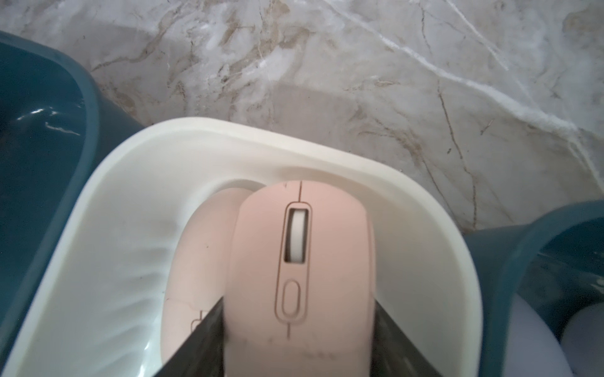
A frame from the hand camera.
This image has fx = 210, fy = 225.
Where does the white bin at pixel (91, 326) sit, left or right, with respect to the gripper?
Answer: Left.
